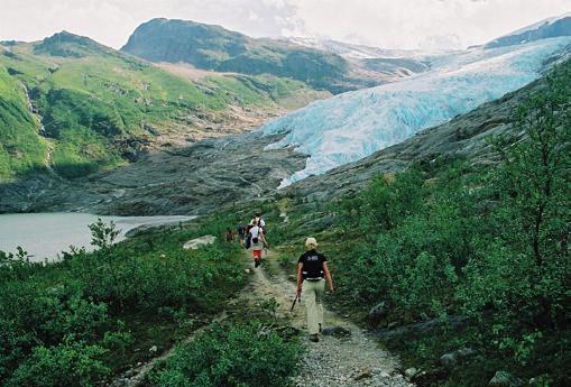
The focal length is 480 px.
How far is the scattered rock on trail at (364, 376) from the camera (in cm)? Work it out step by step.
Edges: (354, 378), (372, 373)
Physical size ≈ 40.2 cm
Size in the image = √((372 − 354)² + (378 − 373)²) = 19 px
Depth = focal length × physical size ÷ size in the image = 480 × 40.2 ÷ 19 = 1015.6 cm
